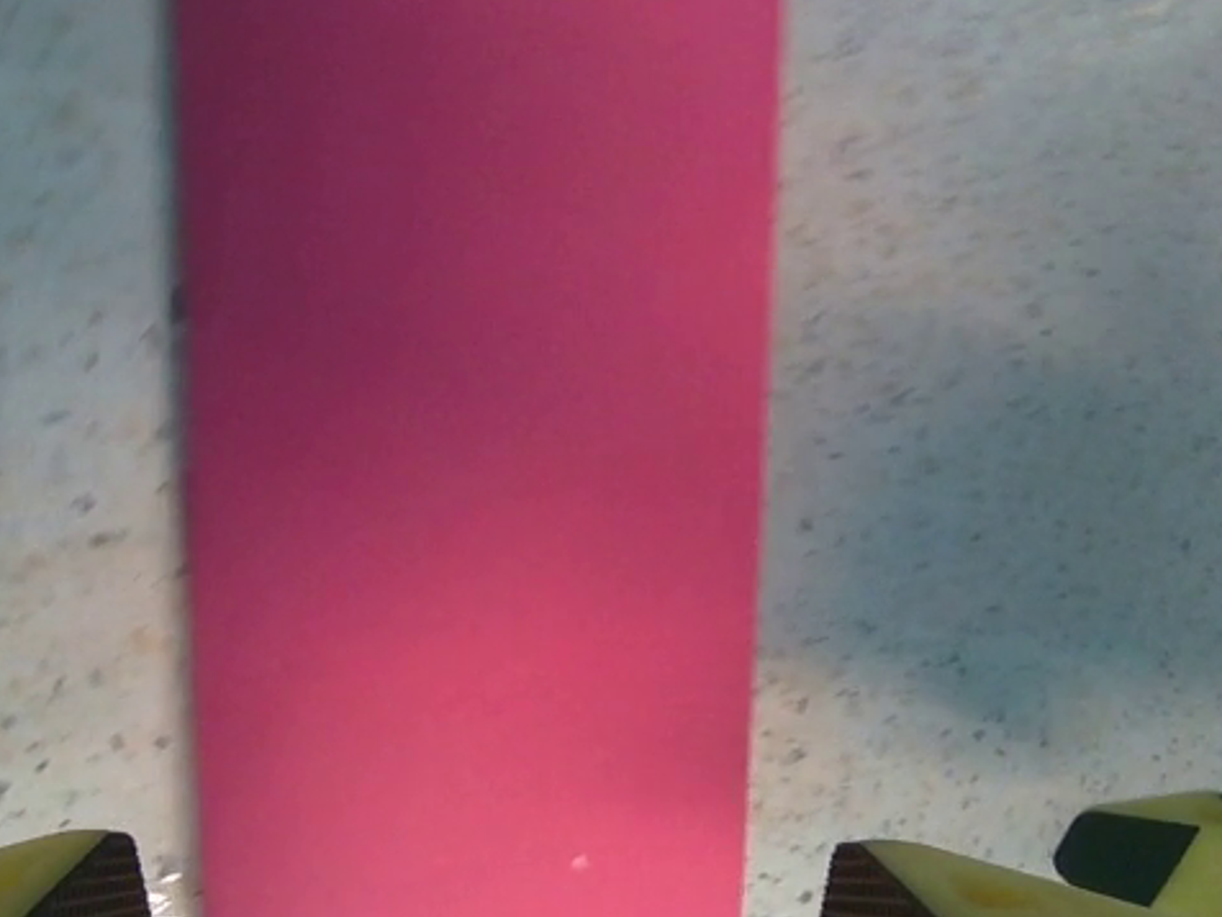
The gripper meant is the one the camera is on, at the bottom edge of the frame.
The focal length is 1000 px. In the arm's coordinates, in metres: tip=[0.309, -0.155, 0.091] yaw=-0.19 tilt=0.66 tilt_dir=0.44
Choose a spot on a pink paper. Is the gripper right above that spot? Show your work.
Pink paper: pixel (478, 124)
Spot straight below the gripper: (220, 683)
Error right in the image ≈ 0.047 m
Error up in the image ≈ 0.095 m
Image right, in the arm's axes = (cos(yaw), sin(yaw)) = (cos(-0.19), sin(-0.19)) = (0.982, -0.189)
Image up, in the arm's axes = (-sin(yaw), cos(yaw)) = (0.189, 0.982)
Move = error right * image right + error up * image up = 0.047 * (0.982, -0.189) + 0.095 * (0.189, 0.982) = (0.064, 0.084) m
Target = tip + move = (0.309, -0.155) + (0.064, 0.084) = (0.373, -0.071) m
Length of the move = sqrt(0.064^2 + 0.084^2) = 0.106 m
Lined up (within 0.02 m)? 0.106 >= 0.02, so no
